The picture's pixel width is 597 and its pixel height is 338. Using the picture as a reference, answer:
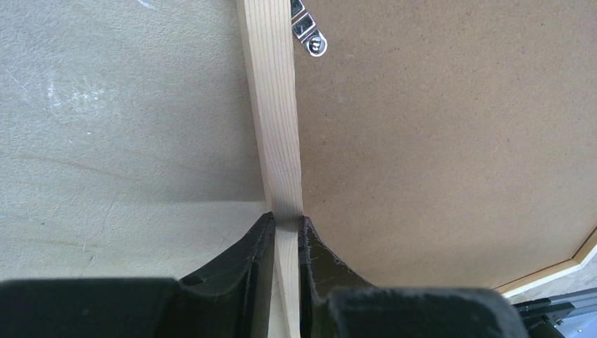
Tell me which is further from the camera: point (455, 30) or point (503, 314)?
point (455, 30)

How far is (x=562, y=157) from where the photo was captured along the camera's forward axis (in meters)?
0.210

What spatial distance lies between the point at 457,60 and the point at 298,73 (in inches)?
2.92

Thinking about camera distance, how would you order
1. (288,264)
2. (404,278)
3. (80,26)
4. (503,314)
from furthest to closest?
(404,278) → (288,264) → (80,26) → (503,314)

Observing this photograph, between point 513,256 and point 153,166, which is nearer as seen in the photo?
point 153,166

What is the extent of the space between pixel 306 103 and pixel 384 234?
112 mm

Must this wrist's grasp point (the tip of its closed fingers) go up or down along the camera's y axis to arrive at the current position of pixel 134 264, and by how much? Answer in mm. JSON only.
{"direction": "down", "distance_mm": 24}

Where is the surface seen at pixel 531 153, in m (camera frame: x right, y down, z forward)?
(0.148, -0.012, 0.195)

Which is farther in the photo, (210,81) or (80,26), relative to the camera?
(210,81)

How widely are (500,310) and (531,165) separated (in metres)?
0.218

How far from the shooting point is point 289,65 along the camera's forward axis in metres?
0.113

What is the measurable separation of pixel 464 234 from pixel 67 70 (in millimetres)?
256

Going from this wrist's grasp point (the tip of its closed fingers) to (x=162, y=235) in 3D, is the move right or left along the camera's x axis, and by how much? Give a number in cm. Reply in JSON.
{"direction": "left", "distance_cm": 6.3}

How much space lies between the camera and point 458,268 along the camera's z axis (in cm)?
26.5

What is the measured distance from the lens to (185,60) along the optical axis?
109mm

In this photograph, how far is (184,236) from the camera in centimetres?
15.6

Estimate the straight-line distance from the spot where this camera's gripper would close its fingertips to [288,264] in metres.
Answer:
0.041

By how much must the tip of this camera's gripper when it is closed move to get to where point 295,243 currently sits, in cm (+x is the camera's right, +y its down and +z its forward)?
(0.4, 1.5, 1.9)

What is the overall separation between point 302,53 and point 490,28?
0.086 meters

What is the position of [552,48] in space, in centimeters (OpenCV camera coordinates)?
(12.4, -6.1, 14.9)

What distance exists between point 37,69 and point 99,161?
1.48 inches

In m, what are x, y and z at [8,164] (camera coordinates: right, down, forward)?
(-0.109, -0.003, 0.111)

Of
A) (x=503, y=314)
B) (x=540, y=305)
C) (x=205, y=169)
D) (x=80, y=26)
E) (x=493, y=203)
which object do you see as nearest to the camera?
(x=503, y=314)

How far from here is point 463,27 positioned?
0.416 feet

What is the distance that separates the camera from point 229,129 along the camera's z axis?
0.130 metres

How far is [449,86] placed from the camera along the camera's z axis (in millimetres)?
143

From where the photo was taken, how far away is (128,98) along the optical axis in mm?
111
